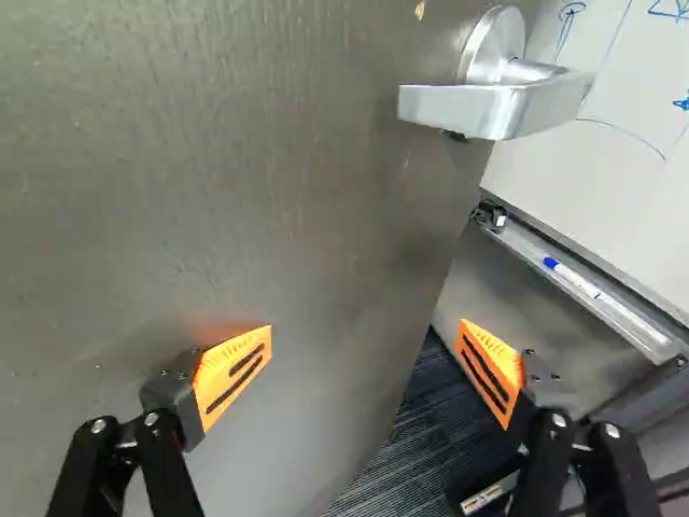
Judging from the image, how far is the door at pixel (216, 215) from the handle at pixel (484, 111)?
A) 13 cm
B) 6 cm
A
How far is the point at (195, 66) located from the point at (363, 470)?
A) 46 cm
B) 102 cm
B
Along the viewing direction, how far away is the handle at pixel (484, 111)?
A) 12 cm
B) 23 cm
A
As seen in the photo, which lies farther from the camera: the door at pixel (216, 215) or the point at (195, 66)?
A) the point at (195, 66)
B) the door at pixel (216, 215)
B
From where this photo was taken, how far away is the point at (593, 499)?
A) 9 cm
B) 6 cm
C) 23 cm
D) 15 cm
A
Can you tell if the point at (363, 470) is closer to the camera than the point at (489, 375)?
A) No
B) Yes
A
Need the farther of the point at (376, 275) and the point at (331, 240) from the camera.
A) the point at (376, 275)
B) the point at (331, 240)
A
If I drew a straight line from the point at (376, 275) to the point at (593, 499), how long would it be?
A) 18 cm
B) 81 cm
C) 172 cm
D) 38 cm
A
